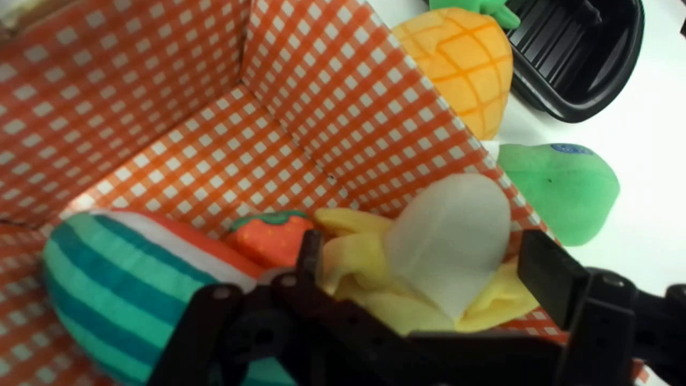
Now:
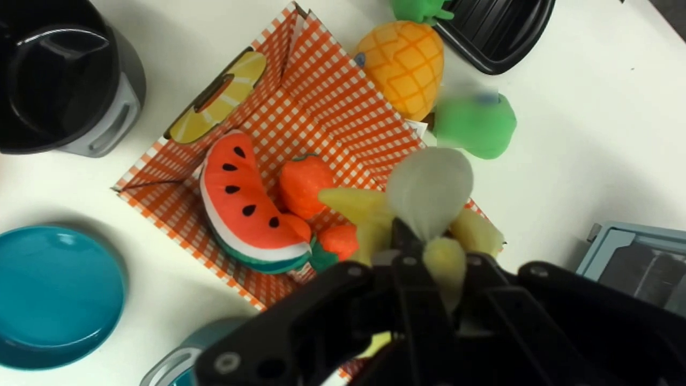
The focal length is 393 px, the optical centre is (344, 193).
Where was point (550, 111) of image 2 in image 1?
[639, 188]
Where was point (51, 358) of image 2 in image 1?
out of view
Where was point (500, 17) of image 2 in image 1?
[569, 54]
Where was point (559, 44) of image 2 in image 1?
[644, 102]
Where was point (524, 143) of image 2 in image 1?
[608, 230]
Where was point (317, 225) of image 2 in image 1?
hidden
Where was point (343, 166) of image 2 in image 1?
hidden
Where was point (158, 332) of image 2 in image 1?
out of view
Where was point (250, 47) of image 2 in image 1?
out of view
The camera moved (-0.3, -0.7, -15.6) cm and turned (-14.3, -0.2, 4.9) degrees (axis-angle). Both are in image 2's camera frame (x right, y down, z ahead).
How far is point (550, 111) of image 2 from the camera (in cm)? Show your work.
In image 1: (639, 188)
Lens distortion: small
With the camera's turn undone = (639, 188) rotated by (14.3, 0.2, -4.9) degrees = (648, 60)
Shift in x = 648 − 550 = 98 px
Pixels from centre = 648 − 344 = 304 px
Depth = (focal length × move right − pixels from centre × move ahead) / shift = (393 × (-0.3) − 304 × (-15.6)) / 98 = (-117.9 − (-4742.4)) / 98 = 4624.5 / 98 = 47.2 cm
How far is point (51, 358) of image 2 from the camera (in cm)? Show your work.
In image 1: out of view, so can't triangulate
Depth by eye ≈ 31.6 cm
